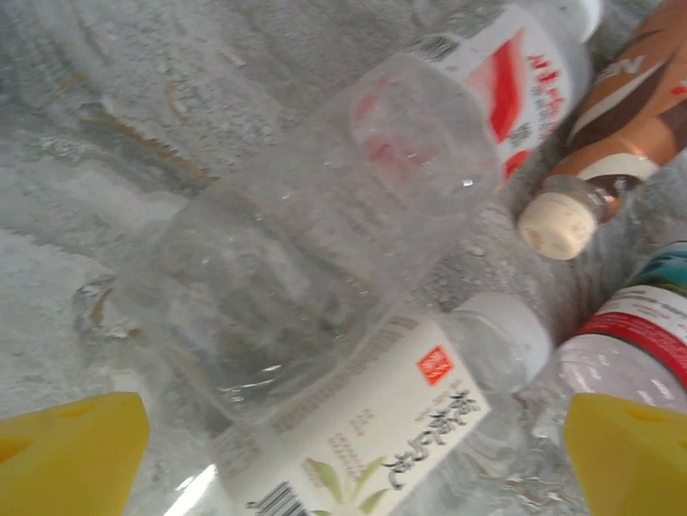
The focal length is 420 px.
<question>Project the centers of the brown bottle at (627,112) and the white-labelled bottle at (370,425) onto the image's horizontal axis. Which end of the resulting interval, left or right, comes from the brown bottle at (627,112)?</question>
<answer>right</answer>
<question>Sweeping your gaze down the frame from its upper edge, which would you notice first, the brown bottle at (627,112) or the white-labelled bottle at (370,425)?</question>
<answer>the brown bottle</answer>
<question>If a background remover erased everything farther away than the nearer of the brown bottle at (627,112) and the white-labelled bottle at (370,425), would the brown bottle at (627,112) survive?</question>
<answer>no</answer>
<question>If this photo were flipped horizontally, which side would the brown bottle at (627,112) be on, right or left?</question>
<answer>left</answer>
